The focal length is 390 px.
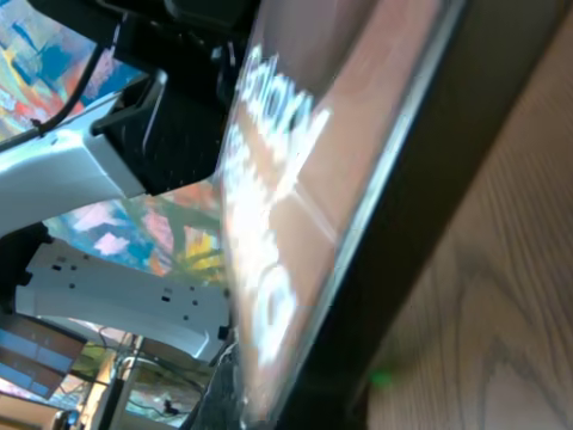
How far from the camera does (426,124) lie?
1.30 inches

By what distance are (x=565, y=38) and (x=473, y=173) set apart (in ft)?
1.62

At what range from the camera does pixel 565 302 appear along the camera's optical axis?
1.004 feet

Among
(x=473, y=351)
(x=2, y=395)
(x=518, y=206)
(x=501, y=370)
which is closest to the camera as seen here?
(x=501, y=370)

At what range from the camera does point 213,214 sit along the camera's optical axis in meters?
1.18

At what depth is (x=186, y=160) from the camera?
0.714ft

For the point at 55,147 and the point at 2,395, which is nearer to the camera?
the point at 55,147

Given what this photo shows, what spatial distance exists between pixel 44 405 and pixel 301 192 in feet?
12.55

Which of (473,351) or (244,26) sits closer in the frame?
(244,26)

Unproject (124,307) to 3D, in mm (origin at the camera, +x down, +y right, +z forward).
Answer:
(85, -149, 346)

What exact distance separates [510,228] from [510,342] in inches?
4.07

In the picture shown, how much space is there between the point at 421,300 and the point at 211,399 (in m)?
0.40

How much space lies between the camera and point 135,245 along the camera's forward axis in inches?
50.53

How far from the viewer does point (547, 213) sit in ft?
1.14

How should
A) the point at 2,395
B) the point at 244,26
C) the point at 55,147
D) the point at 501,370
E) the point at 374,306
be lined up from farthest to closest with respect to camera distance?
the point at 2,395, the point at 501,370, the point at 55,147, the point at 244,26, the point at 374,306

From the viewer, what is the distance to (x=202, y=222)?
3.950 ft

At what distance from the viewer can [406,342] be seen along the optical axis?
1.366ft

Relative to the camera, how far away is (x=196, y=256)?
131.0 centimetres

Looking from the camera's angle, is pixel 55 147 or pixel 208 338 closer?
pixel 55 147

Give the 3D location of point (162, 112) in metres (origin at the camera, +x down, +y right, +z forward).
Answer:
(-0.053, -0.064, 0.196)

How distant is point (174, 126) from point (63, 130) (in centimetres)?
7.8

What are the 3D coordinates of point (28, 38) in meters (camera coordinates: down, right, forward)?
(-0.378, -0.554, 0.779)

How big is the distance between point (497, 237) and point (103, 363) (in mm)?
1920
